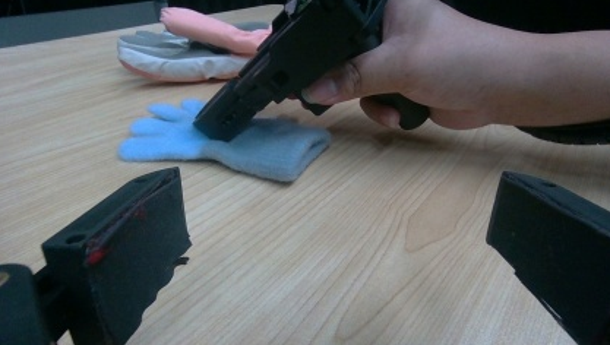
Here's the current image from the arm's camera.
[request] distance camera the spot at 237,107
A) 6.0 cm
B) 19.6 cm
C) 3.3 cm
D) 10.8 cm
[reply] B)
[request] For this photo, is the spot at 606,203 or the spot at 68,79 closer to the camera?
A) the spot at 606,203
B) the spot at 68,79
[reply] A)
[request] Hey, which is nearer the camera, the spot at 416,249 or the spot at 220,182?
A) the spot at 220,182
B) the spot at 416,249
[reply] B)
[request] Guess how far the spot at 82,157 is from the lens.
A) 20.7 cm
B) 80.7 cm
C) 159.2 cm
D) 40.9 cm
[reply] A)
